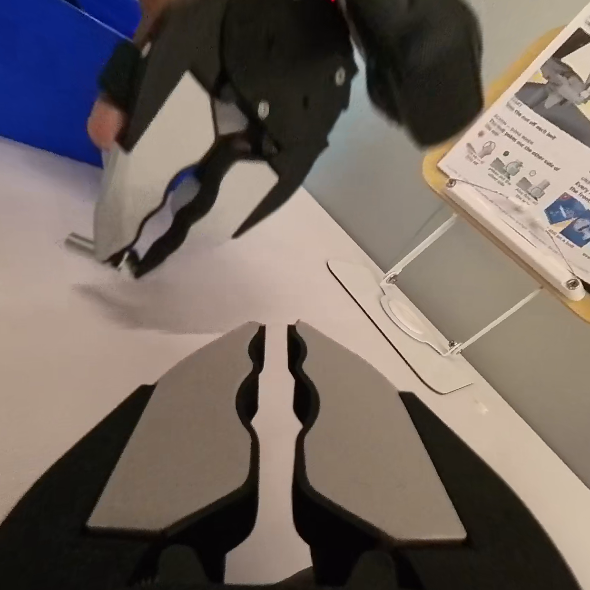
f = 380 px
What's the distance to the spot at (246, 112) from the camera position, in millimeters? roughly 191 mm
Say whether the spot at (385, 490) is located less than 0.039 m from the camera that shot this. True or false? false
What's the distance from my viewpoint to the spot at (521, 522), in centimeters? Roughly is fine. roughly 6 cm
